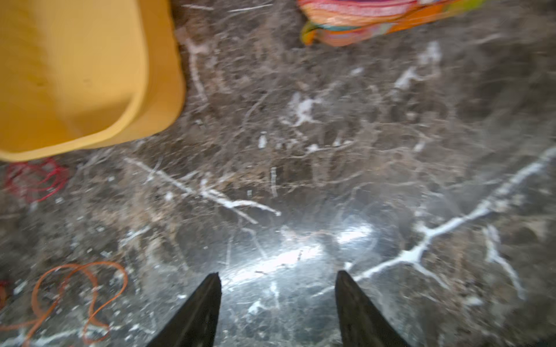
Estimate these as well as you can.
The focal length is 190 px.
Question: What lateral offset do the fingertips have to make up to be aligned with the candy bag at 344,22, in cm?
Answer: 5.1 centimeters right

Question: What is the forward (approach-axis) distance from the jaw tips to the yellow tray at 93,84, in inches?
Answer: Around 6.1 inches

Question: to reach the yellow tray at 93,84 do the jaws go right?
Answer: No

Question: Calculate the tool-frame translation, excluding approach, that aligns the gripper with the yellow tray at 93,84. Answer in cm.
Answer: 18.7 centimeters left / 7.3 centimeters up

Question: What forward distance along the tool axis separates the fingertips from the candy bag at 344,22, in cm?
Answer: Around 11.3 centimeters

